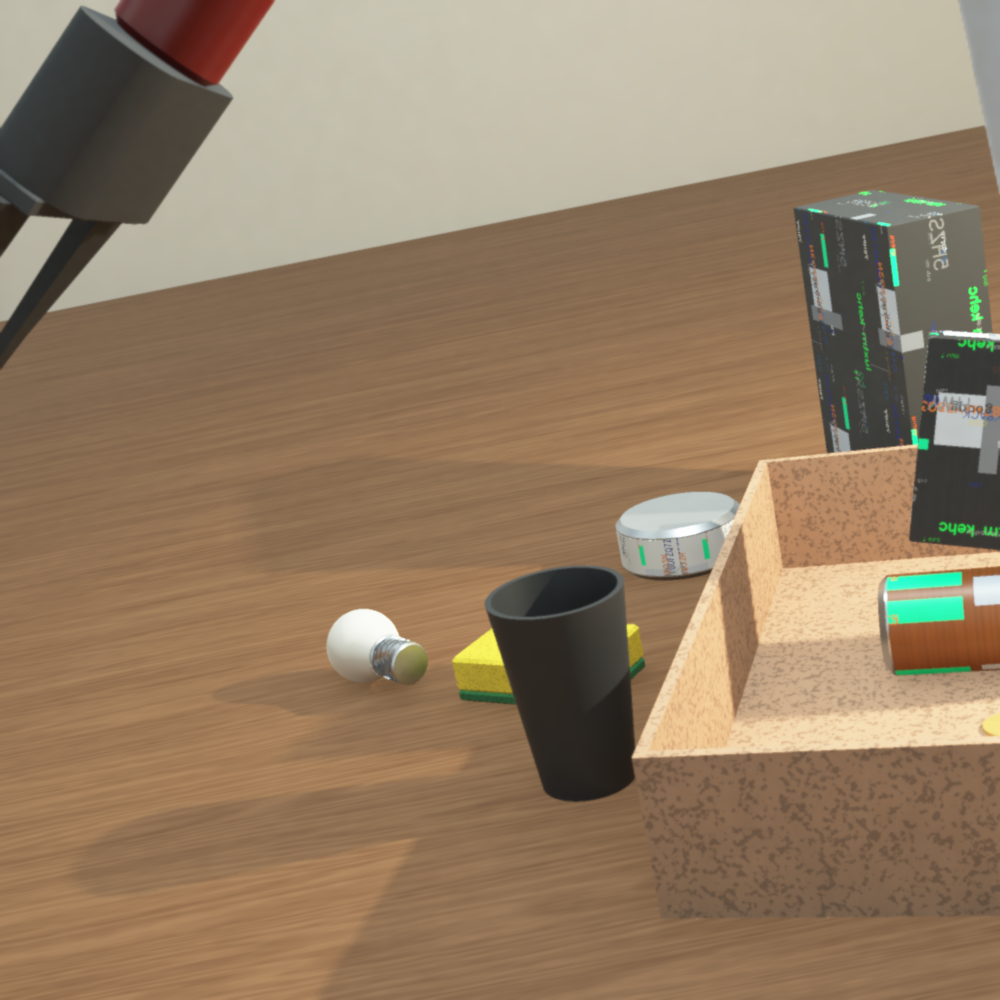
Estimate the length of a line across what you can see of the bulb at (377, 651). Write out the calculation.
Physical size ≈ 4.2 cm
Edge pixels: (376, 679), (379, 613)
Apparent size = sqrt((379 - 376)^2 + (679 - 613)^2) = 66 px
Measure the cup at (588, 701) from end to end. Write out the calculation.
Physical size ≈ 11.5 cm
Edge pixels: (546, 569), (617, 791)
Apparent size = sqrt((617 - 546)^2 + (791 - 569)^2) = 233 px
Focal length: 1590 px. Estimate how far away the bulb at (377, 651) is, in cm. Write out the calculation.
Distance from the camera = focal length * physical size / apparent size = 1590 * 4.2 / 66 = 101.2 cm
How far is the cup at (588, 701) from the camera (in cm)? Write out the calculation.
Distance from the camera = focal length * physical size / apparent size = 1590 * 11.5 / 233 = 78.5 cm
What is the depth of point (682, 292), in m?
2.038
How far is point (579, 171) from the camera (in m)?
3.133
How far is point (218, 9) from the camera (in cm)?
50.8
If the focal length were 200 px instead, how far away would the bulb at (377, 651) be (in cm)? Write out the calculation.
Distance from the camera = focal length * physical size / apparent size = 200 * 4.2 / 66 = 12.7 cm
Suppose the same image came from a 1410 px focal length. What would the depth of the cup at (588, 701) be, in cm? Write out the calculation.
Distance from the camera = focal length * physical size / apparent size = 1410 * 11.5 / 233 = 69.6 cm
